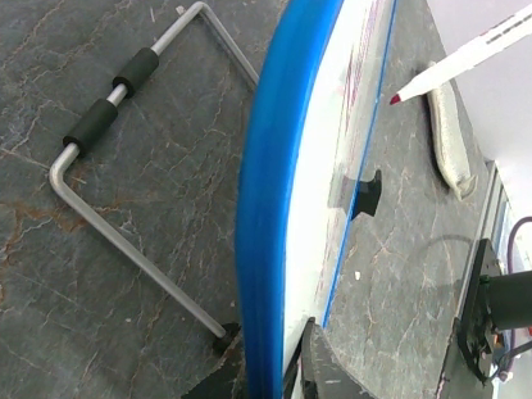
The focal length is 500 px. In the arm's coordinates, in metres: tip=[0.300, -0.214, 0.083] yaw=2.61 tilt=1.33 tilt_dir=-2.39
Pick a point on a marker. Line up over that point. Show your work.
Marker: pixel (530, 19)
Spot straight below the gripper: (125, 364)
Gap right in the picture ≈ 0.072 m
Gap up in the picture ≈ 0.130 m
Picture right, in the arm's axes = (cos(yaw), sin(yaw)) = (cos(2.61), sin(2.61)) = (-0.862, 0.507)
Picture up, in the arm's axes = (-sin(yaw), cos(yaw)) = (-0.507, -0.862)
Move = gap right · picture right + gap up · picture up = 0.072 · (-0.862, 0.507) + 0.130 · (-0.507, -0.862) = (-0.128, -0.076) m
Goal = tip + move = (0.300, -0.214) + (-0.128, -0.076) = (0.172, -0.290) m
Distance to move = √((-0.128)² + (-0.076)²) = 0.149 m
Already lined up (within 0.02 m)? 0.149 ≥ 0.02, so no
